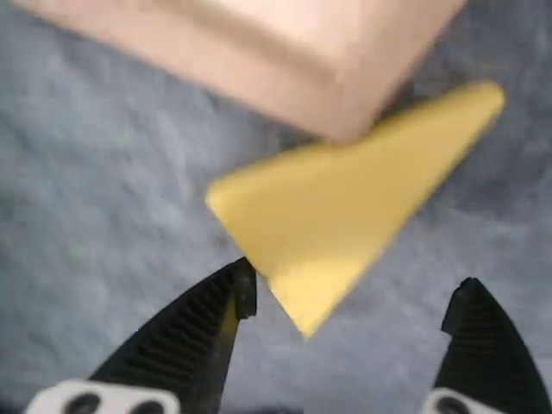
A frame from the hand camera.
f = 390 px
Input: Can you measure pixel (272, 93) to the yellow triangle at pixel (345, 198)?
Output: The direct distance between pixel (272, 93) and the yellow triangle at pixel (345, 198) works out to 0.031 meters.
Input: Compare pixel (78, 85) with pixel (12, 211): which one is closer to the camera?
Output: Weighing pixel (78, 85) against pixel (12, 211) for camera distance, the nearer is pixel (78, 85).
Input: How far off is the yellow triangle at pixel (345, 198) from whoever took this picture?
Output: The distance between the lens and the yellow triangle at pixel (345, 198) is 0.093 meters.
